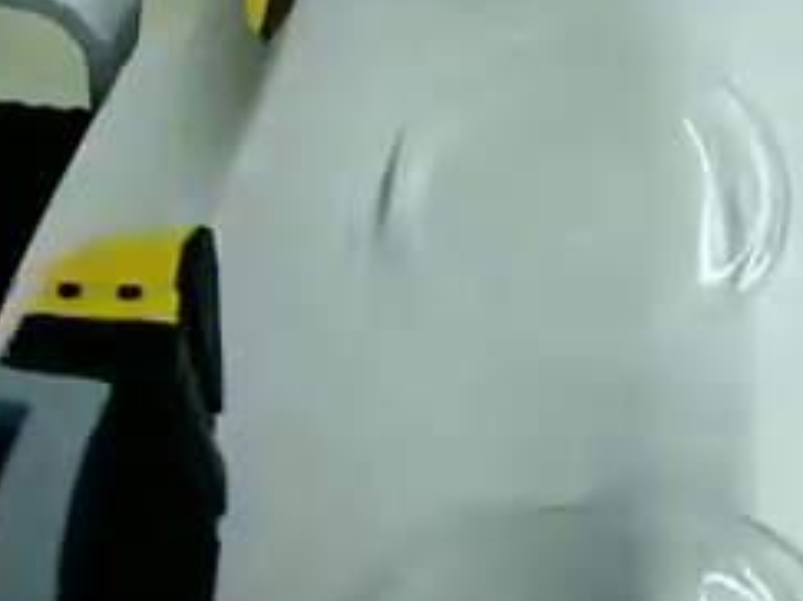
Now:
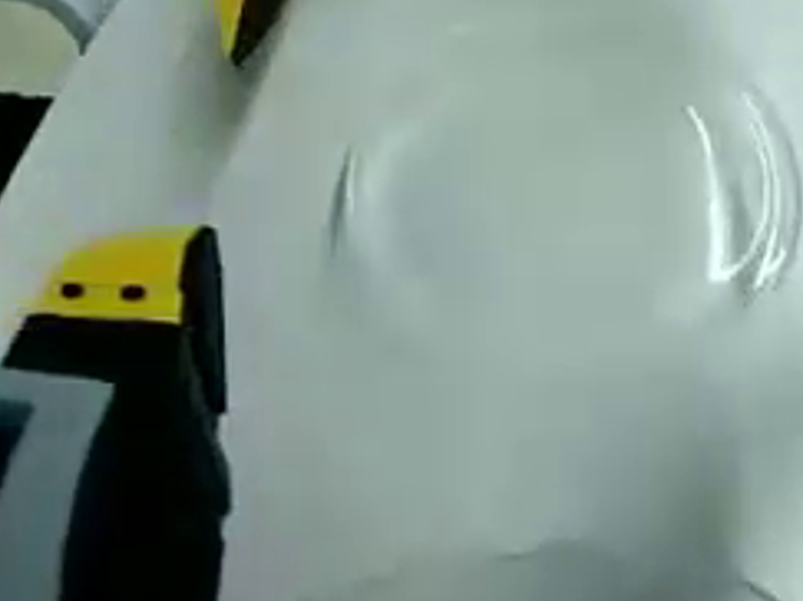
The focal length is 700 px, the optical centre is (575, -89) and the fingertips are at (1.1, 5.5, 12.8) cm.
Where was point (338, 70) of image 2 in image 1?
[342, 71]
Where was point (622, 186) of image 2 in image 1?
[632, 191]
